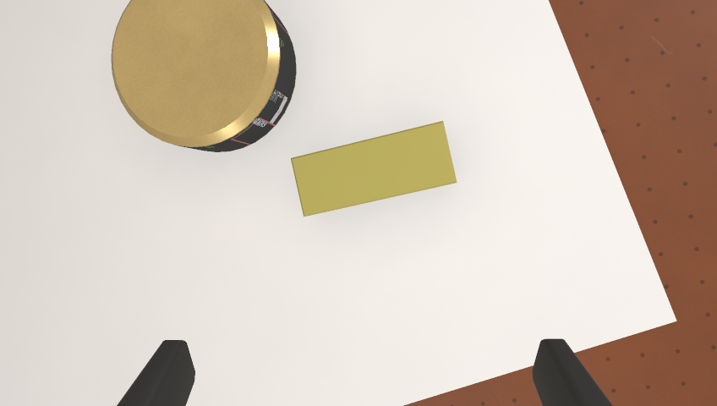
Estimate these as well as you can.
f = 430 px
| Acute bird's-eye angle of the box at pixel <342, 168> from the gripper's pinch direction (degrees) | 12 |
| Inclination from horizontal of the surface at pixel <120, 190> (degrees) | 0 |
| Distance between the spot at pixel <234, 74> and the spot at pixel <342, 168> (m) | 0.065 |
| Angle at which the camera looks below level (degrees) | 82 |
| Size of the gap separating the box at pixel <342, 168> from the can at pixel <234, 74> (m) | 0.022 |
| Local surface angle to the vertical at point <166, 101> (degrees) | 90 |
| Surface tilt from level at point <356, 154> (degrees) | 0 |
